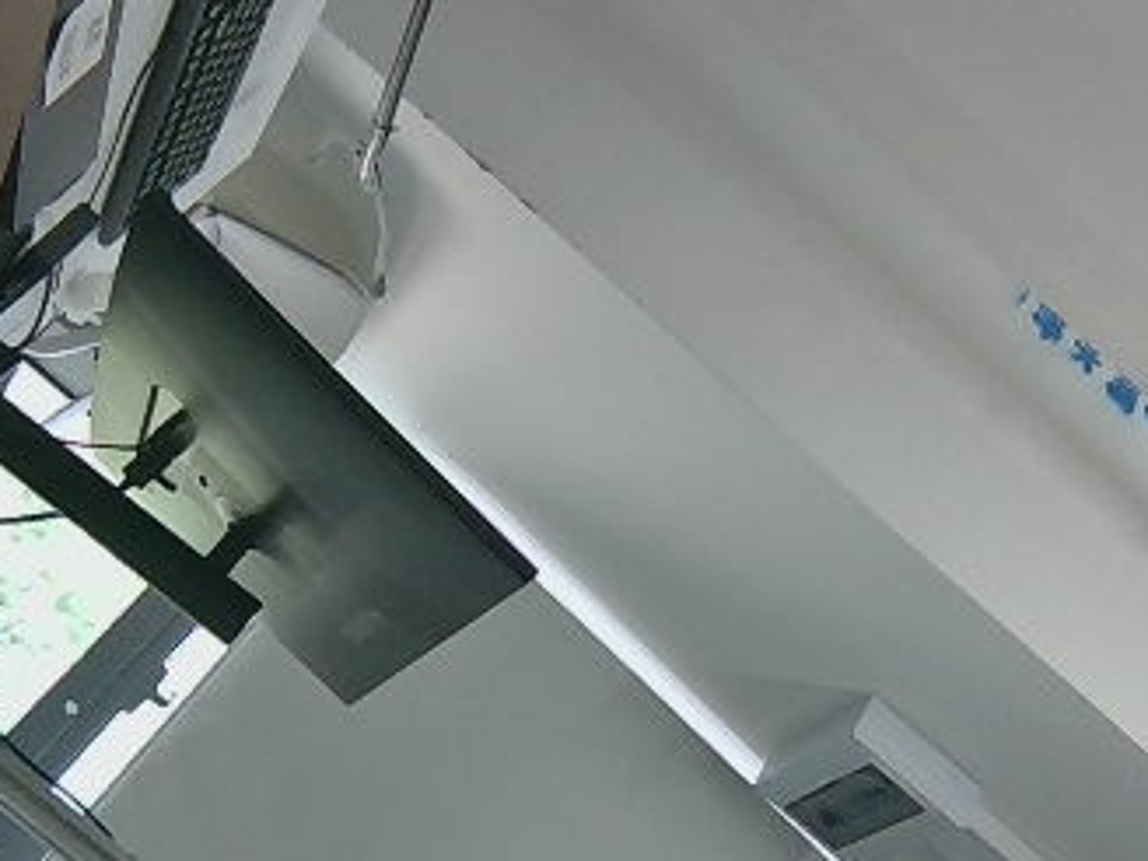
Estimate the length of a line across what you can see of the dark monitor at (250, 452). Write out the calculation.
Real size: about 31.0 cm
Edge pixels: (109, 310), (438, 640)
Apparent size = sqrt((438 - 109)^2 + (640 - 310)^2) = 466 px
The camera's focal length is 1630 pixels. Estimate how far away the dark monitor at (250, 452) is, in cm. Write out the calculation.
Distance from the camera = focal length * real size / apparent size = 1630 * 31.0 / 466 = 108.4 cm
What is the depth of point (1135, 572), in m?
2.468
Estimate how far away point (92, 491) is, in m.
1.154
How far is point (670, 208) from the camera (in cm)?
239.1
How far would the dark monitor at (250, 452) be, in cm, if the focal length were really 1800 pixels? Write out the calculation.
Distance from the camera = focal length * real size / apparent size = 1800 * 31.0 / 466 = 119.7 cm
